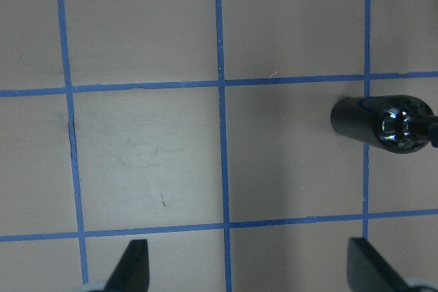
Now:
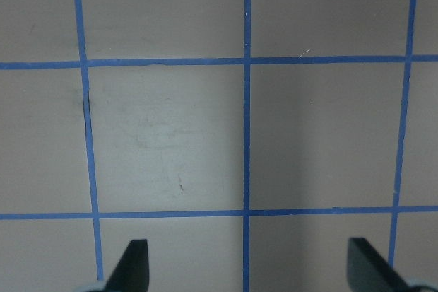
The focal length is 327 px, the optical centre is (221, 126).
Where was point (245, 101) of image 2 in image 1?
[221, 120]
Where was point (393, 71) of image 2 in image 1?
[354, 89]
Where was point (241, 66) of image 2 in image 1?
[216, 87]
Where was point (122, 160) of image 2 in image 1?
[106, 180]
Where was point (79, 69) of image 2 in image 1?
[64, 95]
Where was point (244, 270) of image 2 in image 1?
[227, 282]
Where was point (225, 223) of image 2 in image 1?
[207, 236]
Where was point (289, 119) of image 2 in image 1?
[263, 135]
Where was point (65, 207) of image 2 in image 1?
[51, 228]
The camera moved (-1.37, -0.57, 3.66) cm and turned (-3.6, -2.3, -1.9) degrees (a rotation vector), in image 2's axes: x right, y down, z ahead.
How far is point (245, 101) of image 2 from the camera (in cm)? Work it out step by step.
Match in image 1: (221, 120)
Lens distortion: small
Without the rotation = (221, 120) rotated by (3.6, 2.3, 1.9) degrees = (235, 100)
Shift in x = 235 - 245 = -10 px
Pixels from centre = 235 - 221 = 14 px
Depth = (focal length * move right - pixels from centre * move ahead) / shift = (327 * (-1.37) - 14 * 3.66) / (-10) = (-447.99 - 51.24) / (-10) = -499.23 / (-10) = 49.9 cm
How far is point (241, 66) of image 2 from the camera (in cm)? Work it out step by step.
Match in image 1: (216, 87)
Lens distortion: small
Without the rotation = (216, 87) rotated by (3.6, 2.3, 1.9) degrees = (231, 66)
Shift in x = 231 - 241 = -10 px
Pixels from centre = 231 - 221 = 10 px
Depth = (focal length * move right - pixels from centre * move ahead) / shift = (327 * (-1.37) - 10 * 3.66) / (-10) = (-447.99 - 36.6) / (-10) = -484.59 / (-10) = 48.5 cm
